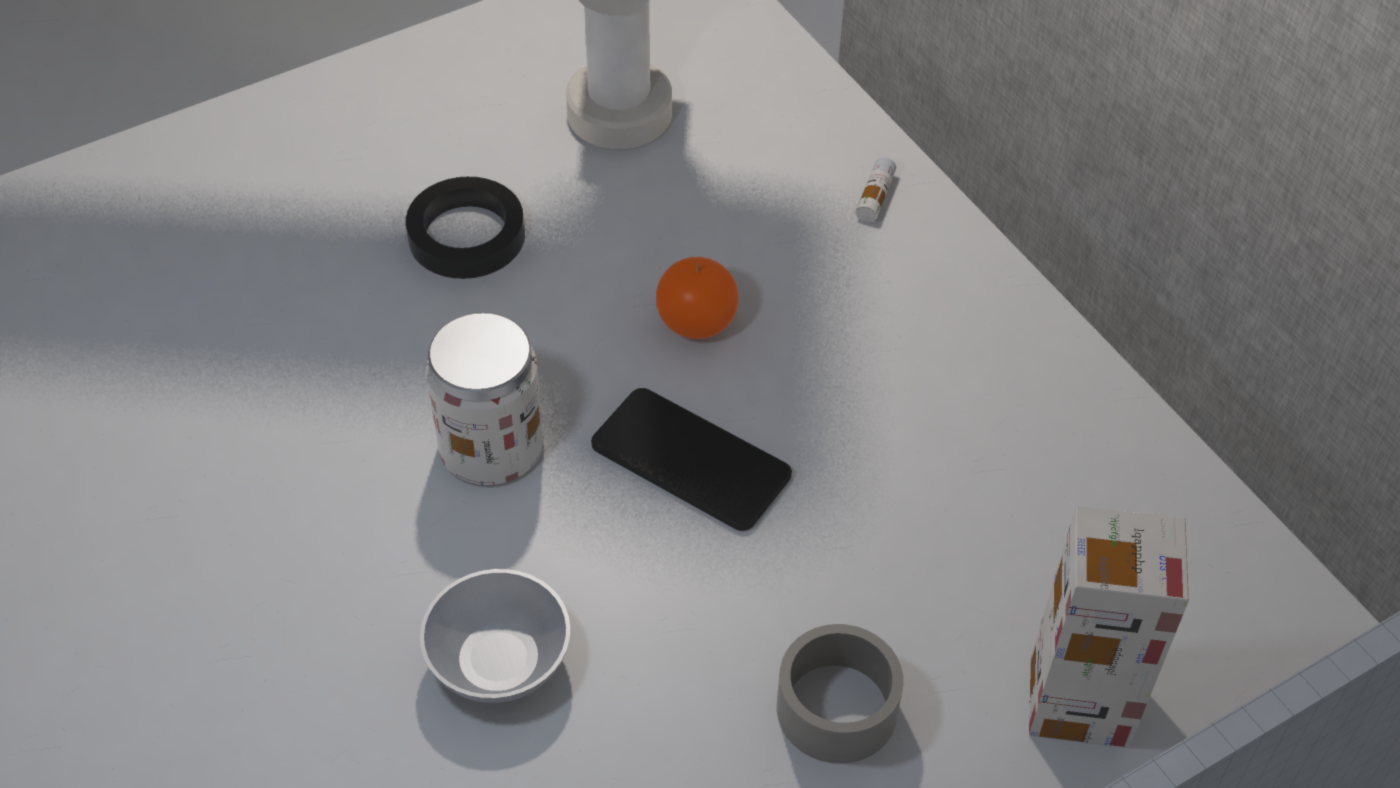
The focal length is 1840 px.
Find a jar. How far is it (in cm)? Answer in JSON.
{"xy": [485, 399], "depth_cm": 144.4}
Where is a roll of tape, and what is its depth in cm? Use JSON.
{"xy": [848, 654], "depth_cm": 141.4}
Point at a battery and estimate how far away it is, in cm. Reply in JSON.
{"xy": [875, 190], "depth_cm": 172.7}
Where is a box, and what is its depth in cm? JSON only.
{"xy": [1107, 625], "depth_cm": 126.3}
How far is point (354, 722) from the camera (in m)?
1.393
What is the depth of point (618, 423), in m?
1.565
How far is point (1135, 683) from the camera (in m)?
1.316
